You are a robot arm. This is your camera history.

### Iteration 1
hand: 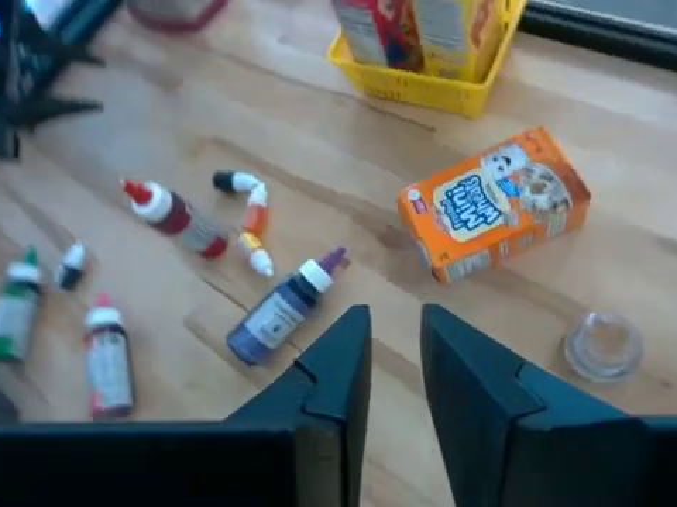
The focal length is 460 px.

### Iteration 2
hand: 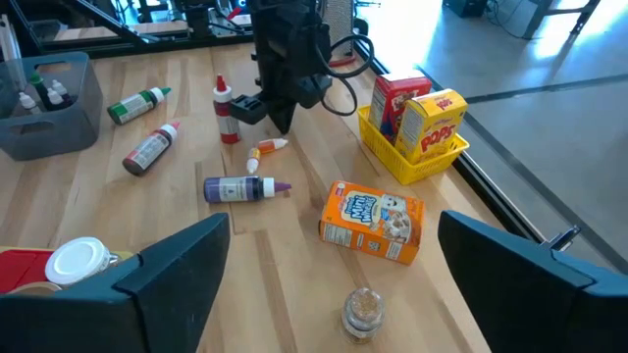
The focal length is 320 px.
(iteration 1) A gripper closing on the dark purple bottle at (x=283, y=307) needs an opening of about 3.5 cm.
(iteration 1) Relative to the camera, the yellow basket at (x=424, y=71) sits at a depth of 40.8 cm.
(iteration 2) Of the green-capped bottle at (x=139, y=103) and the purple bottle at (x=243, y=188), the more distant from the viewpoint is the green-capped bottle.
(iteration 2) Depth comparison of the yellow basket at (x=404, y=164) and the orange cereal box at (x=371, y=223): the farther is the yellow basket.
